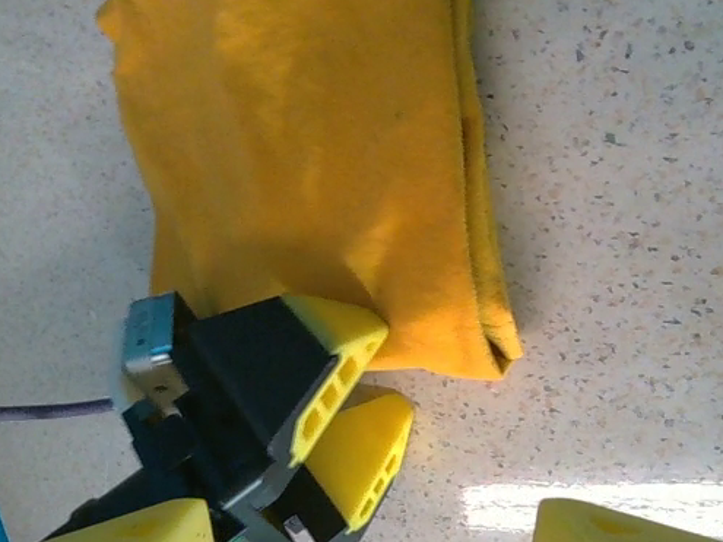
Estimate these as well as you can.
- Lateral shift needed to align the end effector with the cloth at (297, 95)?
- left by 3.0 cm
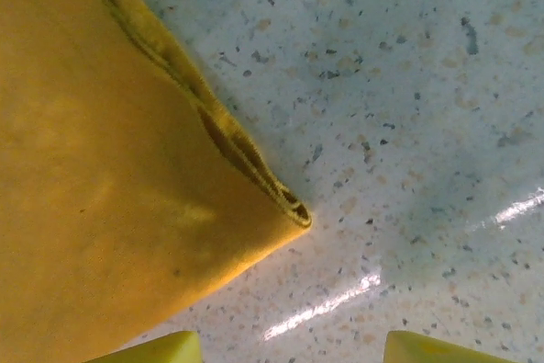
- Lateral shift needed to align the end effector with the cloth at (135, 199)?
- left by 4.8 cm
